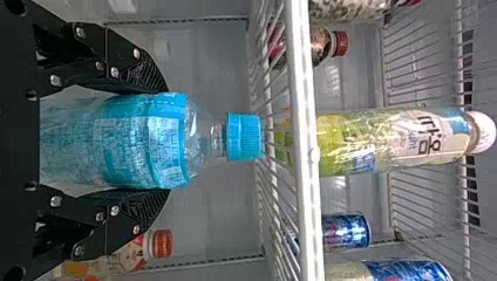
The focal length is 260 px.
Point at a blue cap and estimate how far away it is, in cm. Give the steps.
Pixel: (244, 143)
Edges: (242, 115), (244, 160)
Apparent size = sqrt((244 - 242)^2 + (160 - 115)^2) = 45 px
True size: about 3.2 cm
Depth = focal length * true size / apparent size = 260 * 3.2 / 45 = 18.5 cm
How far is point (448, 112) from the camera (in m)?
0.216
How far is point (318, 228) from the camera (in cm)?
16.9
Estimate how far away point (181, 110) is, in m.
0.156
